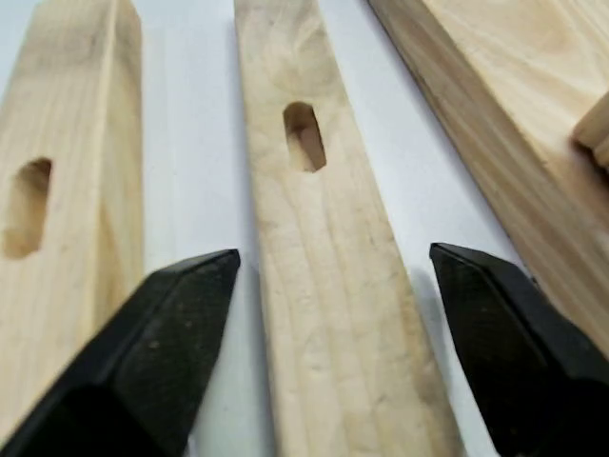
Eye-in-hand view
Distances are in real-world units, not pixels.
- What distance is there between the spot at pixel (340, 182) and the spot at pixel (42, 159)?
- around 9.9 cm
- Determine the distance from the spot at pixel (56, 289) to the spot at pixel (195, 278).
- around 3.9 cm
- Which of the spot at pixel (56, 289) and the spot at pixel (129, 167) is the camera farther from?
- the spot at pixel (129, 167)
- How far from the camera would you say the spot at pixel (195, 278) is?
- around 7.3 cm
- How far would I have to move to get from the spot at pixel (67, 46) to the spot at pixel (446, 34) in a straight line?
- around 16.1 cm
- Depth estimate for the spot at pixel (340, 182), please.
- around 9.4 cm
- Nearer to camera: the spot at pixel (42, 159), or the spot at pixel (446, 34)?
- the spot at pixel (42, 159)
